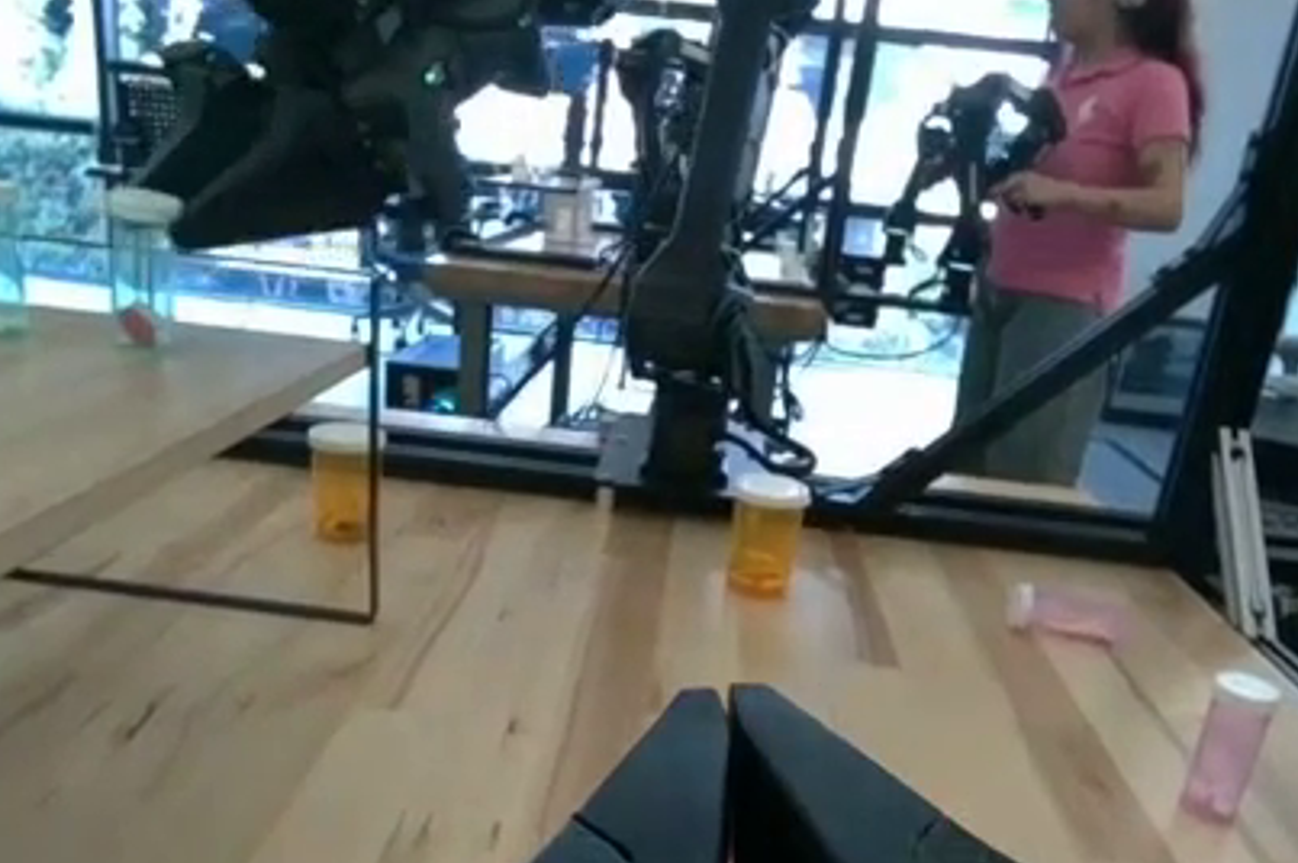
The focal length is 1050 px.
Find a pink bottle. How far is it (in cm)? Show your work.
Location: (1248, 697)
Edges: (1201, 816), (1253, 677)
Size in pixels = √((1253 - 1201)² + (816 - 677)²) = 148 px
Physical size ≈ 6.7 cm
Distance from the camera = focal length × physical size / size in pixels = 1050 × 6.7 / 148 = 47.5 cm
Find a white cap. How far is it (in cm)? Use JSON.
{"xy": [768, 491], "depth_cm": 61.9}
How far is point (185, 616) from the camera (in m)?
0.54
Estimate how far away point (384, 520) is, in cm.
69.0
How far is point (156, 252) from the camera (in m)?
0.43
